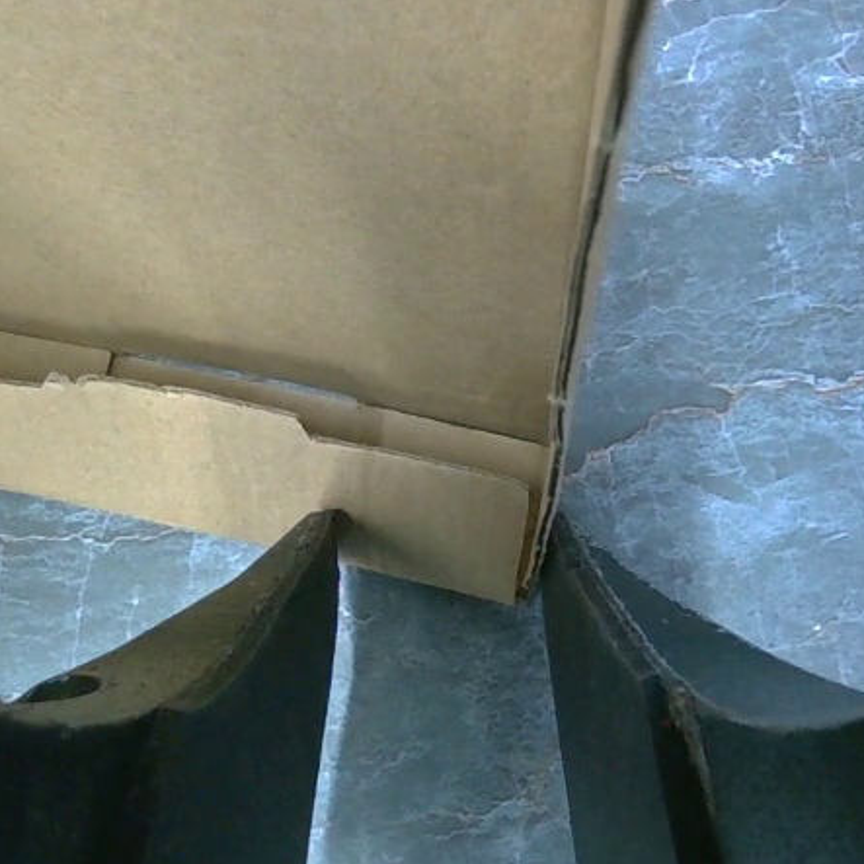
Q1. Should someone behind the camera, looking the same way, grab the cardboard strip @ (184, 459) with their left or right hand if they want to reach across their body?
Options: right | left
A1. right

Q2. Suppose a hand presses on the camera-view left side of the cardboard strip and shoves it sideways; will the cardboard strip go toward the gripper or away from the gripper?
Options: away from the gripper | toward the gripper
A2. toward the gripper

